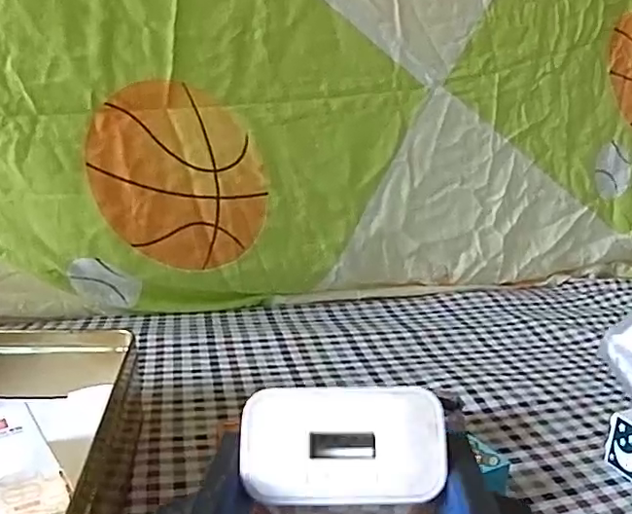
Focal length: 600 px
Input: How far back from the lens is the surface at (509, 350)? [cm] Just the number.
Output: 45.9
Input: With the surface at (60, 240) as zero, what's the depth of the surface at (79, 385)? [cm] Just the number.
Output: -12.0
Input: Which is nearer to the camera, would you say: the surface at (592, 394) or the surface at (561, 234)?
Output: surface at (592, 394)
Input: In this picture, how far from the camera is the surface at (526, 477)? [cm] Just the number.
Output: 28.1
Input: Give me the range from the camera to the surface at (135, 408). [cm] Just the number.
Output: 31.5
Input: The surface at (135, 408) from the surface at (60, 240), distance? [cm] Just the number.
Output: 21.3
